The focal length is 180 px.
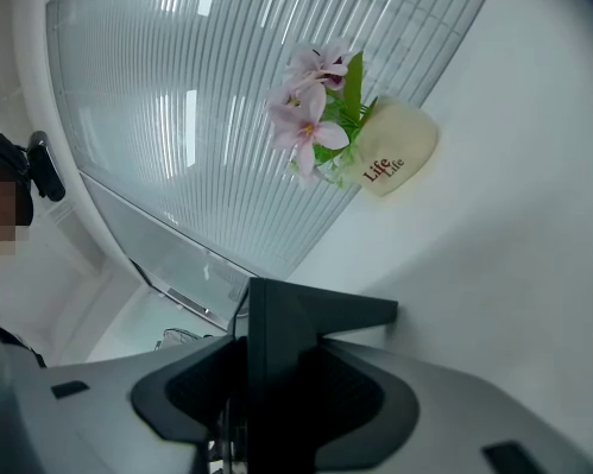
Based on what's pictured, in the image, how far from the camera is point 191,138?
0.426m

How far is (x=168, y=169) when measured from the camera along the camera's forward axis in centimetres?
51.6

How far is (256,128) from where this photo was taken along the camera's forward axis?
377mm

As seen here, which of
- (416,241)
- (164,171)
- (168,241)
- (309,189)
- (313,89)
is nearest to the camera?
(313,89)

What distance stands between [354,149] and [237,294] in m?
0.966

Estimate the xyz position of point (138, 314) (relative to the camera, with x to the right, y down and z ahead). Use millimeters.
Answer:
(-2141, 1036, 1749)

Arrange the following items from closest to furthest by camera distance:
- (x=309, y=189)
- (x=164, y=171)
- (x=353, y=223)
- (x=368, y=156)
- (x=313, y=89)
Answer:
1. (x=313, y=89)
2. (x=368, y=156)
3. (x=353, y=223)
4. (x=309, y=189)
5. (x=164, y=171)

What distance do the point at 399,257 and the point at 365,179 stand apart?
0.366 feet

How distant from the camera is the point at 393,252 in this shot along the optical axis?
0.566 feet

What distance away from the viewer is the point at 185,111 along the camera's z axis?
1.222 feet

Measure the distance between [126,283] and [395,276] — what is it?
10.352 ft

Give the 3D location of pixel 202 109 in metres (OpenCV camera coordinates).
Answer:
(-0.222, -0.326, 0.365)

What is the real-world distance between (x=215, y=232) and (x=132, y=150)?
47.9cm

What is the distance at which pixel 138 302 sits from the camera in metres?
1.827

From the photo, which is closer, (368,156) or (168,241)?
(368,156)

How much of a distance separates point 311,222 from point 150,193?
27.52 inches

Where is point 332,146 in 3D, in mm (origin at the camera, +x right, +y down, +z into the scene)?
(30, -74, 141)

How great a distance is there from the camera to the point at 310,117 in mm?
140

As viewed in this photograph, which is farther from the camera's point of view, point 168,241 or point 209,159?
point 168,241

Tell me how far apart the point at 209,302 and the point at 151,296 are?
153.4cm

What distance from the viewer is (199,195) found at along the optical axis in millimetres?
561

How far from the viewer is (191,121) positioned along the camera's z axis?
1.283 ft

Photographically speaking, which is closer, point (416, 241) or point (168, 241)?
point (416, 241)
